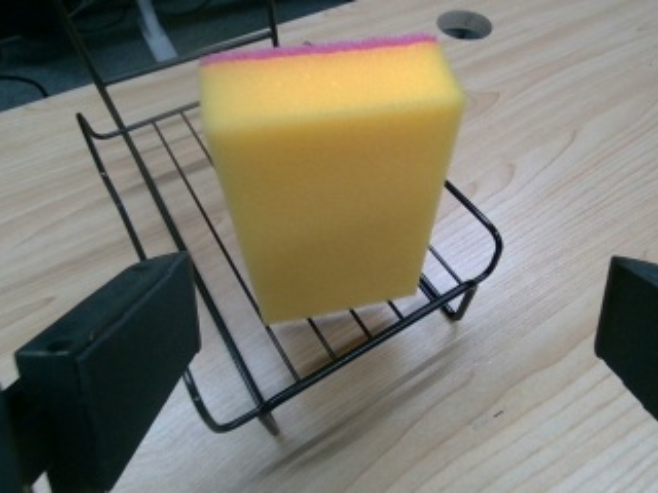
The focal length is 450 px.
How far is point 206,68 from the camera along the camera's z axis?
121mm

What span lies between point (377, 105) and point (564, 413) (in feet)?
0.580

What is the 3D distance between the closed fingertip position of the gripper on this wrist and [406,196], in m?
0.041

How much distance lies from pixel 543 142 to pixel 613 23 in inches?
7.60

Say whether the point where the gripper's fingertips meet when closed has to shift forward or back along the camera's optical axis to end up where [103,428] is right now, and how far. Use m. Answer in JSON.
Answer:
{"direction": "back", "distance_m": 0.048}

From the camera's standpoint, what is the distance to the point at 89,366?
2.45 inches

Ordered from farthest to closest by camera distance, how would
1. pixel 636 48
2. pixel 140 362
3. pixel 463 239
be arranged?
pixel 636 48 > pixel 463 239 > pixel 140 362

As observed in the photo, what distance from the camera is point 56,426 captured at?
0.063 metres

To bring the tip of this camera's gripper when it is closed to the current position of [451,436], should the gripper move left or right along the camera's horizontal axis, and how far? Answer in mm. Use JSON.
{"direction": "right", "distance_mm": 41}

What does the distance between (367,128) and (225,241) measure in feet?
0.541

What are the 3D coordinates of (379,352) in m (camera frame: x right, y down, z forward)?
(0.026, 0.054, 0.225)

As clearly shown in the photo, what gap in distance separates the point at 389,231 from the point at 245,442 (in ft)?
0.394

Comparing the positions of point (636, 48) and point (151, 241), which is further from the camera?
point (636, 48)

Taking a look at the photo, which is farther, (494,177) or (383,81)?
(494,177)

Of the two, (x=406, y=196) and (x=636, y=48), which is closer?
(x=406, y=196)

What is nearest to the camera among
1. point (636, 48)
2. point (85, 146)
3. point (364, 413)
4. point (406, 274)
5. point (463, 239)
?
point (406, 274)

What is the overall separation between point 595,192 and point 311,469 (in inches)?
9.48

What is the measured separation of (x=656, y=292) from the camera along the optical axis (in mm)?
74

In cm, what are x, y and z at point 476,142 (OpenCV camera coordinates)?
(10.3, -7.3, 30.8)

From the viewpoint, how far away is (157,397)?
7.9 cm

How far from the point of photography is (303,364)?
22.3 cm

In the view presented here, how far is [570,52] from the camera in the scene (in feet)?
1.211

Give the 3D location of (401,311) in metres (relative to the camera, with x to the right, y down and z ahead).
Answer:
(0.039, 0.035, 0.237)

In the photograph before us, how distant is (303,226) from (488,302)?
13.8cm

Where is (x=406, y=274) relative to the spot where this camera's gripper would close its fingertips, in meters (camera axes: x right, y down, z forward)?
(0.017, 0.004, 0.072)

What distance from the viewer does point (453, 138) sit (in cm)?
12.8

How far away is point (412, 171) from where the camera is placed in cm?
13.5
